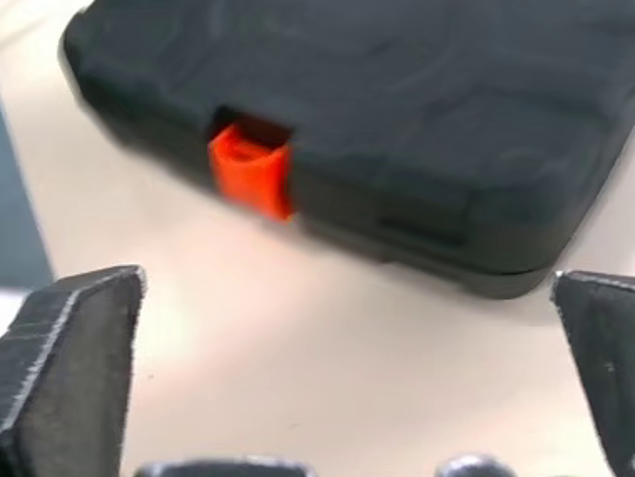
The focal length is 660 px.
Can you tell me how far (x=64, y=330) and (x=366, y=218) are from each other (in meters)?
0.180

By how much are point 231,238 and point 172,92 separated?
6.5 centimetres

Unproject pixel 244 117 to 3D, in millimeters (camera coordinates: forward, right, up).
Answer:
(253, -27, 45)

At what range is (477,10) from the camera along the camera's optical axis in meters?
0.265

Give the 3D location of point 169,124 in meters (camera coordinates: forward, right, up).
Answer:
(0.271, -0.060, 0.046)

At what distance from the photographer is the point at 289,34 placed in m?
0.269

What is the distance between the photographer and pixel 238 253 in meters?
0.285

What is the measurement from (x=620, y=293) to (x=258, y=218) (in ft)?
0.720

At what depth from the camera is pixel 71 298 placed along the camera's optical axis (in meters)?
0.076

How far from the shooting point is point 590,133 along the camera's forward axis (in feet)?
0.746

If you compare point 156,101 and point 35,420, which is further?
point 156,101

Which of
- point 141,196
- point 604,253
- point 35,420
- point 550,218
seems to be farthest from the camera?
point 141,196

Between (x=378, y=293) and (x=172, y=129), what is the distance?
10.6 centimetres

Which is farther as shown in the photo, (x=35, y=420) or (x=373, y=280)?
(x=373, y=280)

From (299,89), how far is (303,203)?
42mm

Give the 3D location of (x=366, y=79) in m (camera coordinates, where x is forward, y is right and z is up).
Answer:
(0.252, 0.018, 0.059)

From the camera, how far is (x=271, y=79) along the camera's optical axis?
258mm

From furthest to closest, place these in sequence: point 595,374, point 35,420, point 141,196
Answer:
1. point 141,196
2. point 595,374
3. point 35,420

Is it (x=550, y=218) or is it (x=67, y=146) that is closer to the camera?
(x=550, y=218)

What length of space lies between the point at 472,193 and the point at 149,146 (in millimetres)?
157

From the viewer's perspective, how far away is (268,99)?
25.2cm

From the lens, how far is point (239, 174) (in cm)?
24.7

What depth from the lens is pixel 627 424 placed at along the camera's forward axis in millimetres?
81
